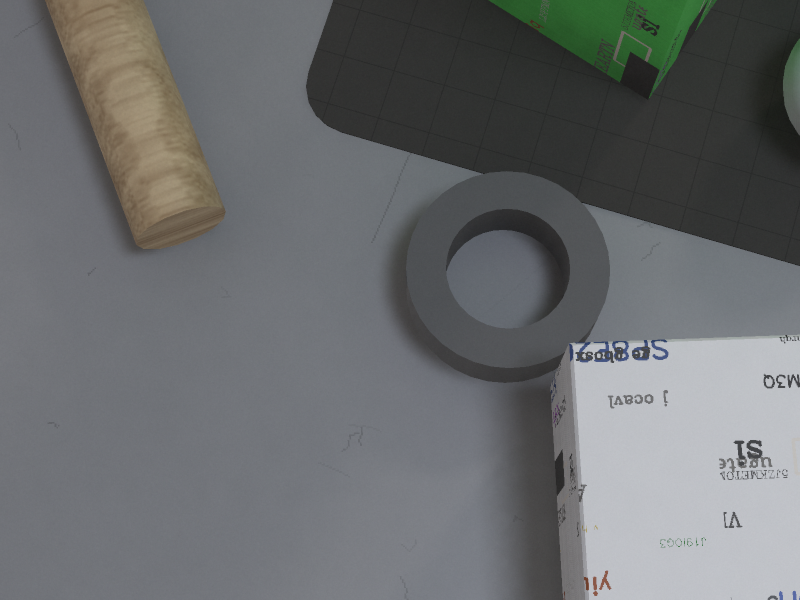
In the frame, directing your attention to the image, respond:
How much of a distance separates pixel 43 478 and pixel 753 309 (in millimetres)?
193

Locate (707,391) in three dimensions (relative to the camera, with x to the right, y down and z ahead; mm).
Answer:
(71, 21, 373)

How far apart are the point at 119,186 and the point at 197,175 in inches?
0.82

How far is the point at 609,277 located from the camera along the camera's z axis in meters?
0.416

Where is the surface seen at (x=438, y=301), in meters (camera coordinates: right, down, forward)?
(0.010, 0.000, 0.414)

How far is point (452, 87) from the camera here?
1.471 ft

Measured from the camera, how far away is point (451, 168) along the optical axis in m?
0.443

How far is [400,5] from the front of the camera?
45.4 cm

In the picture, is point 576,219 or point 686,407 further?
point 576,219

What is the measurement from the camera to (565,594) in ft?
1.332

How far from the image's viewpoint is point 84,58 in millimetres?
427

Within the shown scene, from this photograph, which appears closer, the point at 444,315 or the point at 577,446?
the point at 577,446

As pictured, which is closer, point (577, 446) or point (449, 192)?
point (577, 446)

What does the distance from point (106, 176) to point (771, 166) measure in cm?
18.2

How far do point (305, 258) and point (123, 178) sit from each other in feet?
0.175

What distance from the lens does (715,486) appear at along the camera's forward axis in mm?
368

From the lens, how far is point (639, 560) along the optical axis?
36.4cm

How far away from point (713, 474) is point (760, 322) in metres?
0.076

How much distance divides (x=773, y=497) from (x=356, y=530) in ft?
0.361

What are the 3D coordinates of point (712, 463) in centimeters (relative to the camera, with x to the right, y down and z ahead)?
(7.1, 3.7, 36.9)

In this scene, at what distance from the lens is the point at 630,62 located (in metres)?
0.432
